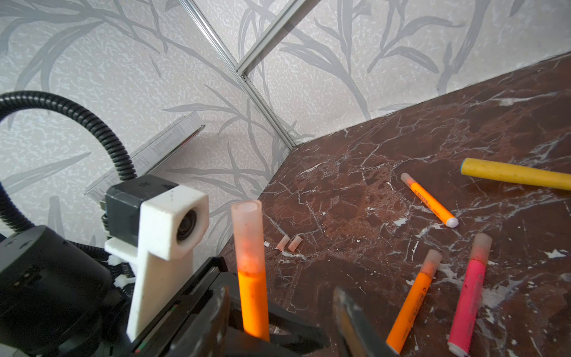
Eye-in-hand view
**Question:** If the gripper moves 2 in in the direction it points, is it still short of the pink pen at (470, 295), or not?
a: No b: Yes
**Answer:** b

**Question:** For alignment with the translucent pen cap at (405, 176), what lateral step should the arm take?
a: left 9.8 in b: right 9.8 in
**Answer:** b

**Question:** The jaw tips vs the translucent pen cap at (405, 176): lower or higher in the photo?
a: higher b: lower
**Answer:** b

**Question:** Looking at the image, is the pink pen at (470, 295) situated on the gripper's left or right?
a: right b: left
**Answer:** a

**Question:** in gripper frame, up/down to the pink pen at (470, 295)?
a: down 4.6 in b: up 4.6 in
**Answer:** a

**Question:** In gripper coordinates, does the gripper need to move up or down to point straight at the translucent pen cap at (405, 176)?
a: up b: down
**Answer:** b

